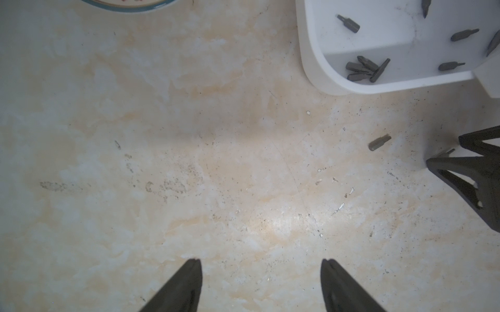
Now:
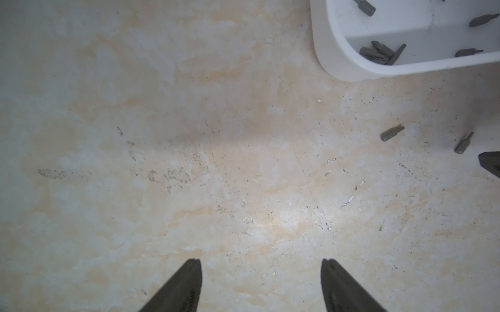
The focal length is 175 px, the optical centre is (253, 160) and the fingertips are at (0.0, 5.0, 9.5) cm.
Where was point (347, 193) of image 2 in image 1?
[338, 201]
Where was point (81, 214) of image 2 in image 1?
[81, 225]
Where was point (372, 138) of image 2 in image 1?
[360, 147]
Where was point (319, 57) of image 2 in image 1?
[306, 72]
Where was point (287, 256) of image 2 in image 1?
[281, 262]
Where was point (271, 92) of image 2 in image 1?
[262, 106]
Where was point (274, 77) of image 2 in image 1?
[265, 92]
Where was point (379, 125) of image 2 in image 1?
[366, 135]
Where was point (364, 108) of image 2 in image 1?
[351, 120]
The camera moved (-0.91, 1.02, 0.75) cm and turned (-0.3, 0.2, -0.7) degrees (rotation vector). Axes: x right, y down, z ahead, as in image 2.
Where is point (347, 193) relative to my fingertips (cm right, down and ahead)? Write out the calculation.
In image 1: (338, 201)
Lens distortion: small, but non-square pixels can throw off triangulation
Estimated depth ~ 20.5 cm
Right of the camera ~ 11.1 cm
Down from the camera ~ 3.6 cm
From the fingertips = (right, down, depth) - fingertips = (11.1, 3.6, 20.5) - (0.0, 5.0, 9.5) = (11.1, -1.4, 11.0) cm
Between the fingers? no
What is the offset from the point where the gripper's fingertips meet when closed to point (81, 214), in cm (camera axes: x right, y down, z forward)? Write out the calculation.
In image 1: (81, 225)
Lens distortion: small
With the camera's turn undone = (81, 225) rotated by (0.3, -0.2, 0.7) degrees = (79, 222)
Parallax in y = 222 - 214 = 8 px, too small to triangulate
Estimated depth ~ 20.6 cm
Right of the camera ~ -20.3 cm
Down from the camera ~ 5.9 cm
From the fingertips = (right, down, depth) - fingertips = (-20.3, 5.9, 20.6) - (0.0, 5.0, 9.5) = (-20.3, 0.9, 11.1) cm
Between the fingers? no
